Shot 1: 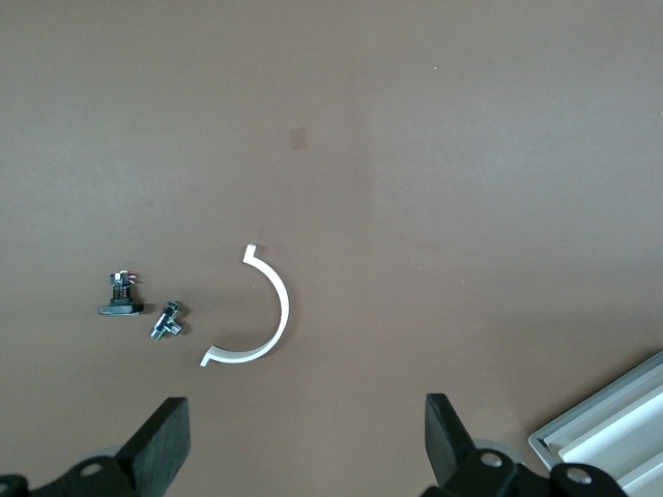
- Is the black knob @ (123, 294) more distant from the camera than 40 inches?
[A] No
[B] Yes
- A
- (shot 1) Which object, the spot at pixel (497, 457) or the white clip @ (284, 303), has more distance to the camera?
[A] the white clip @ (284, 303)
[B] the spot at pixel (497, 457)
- A
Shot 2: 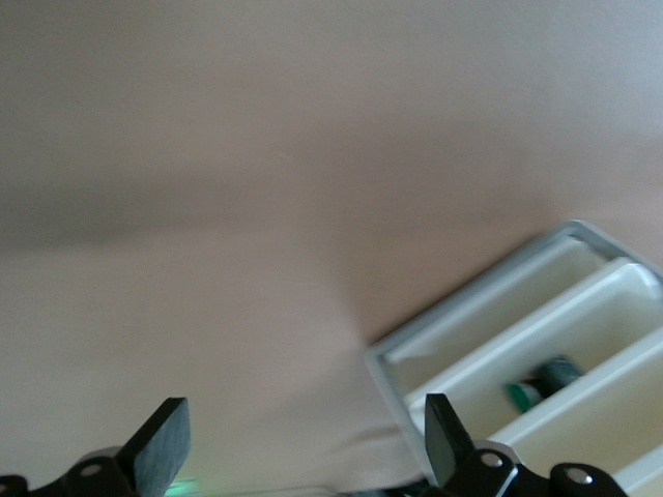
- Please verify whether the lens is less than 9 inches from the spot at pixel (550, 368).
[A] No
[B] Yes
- A
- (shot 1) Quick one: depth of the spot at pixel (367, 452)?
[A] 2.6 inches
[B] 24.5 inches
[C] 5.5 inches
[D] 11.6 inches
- B
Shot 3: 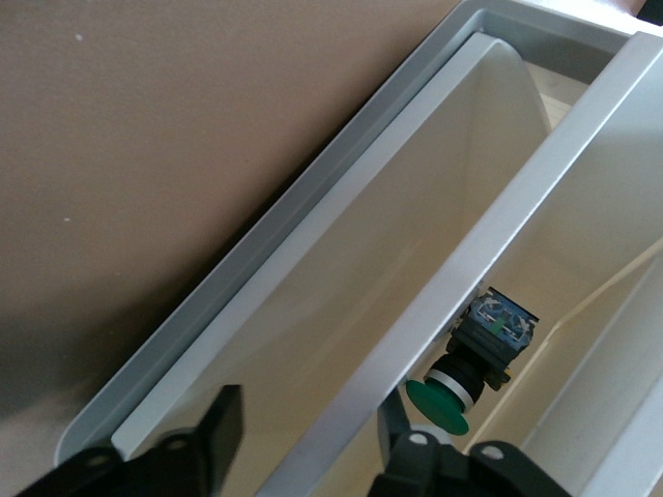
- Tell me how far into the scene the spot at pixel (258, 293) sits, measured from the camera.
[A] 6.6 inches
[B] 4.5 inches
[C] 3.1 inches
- A
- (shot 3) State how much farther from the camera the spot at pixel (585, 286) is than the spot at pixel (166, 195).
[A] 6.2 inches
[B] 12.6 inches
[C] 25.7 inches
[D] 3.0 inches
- A
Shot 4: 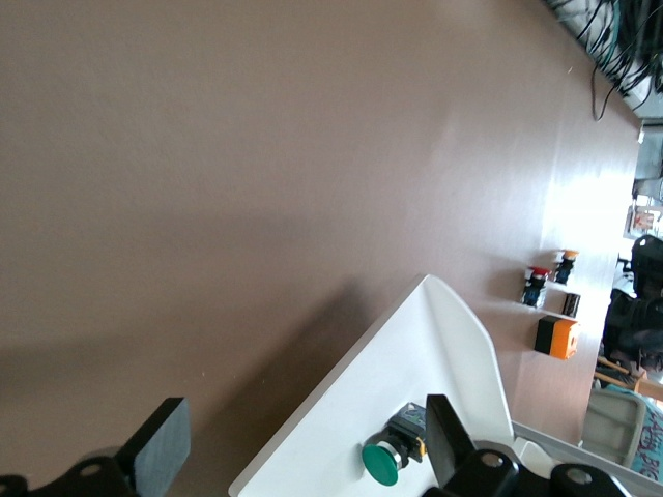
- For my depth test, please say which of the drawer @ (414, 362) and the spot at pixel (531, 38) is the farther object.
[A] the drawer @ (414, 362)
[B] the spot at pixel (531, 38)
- B
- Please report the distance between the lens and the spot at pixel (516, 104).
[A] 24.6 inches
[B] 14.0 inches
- A
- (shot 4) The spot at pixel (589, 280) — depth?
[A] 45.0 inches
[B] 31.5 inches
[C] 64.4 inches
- A
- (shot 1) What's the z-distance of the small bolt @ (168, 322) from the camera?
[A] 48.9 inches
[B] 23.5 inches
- B
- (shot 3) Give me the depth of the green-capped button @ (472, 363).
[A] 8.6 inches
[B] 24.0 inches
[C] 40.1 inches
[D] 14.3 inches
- A
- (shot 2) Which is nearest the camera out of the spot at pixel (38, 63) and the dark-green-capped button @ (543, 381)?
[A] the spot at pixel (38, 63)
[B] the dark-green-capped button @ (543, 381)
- A
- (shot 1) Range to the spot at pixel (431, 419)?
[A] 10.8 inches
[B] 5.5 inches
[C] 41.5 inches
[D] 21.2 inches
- B
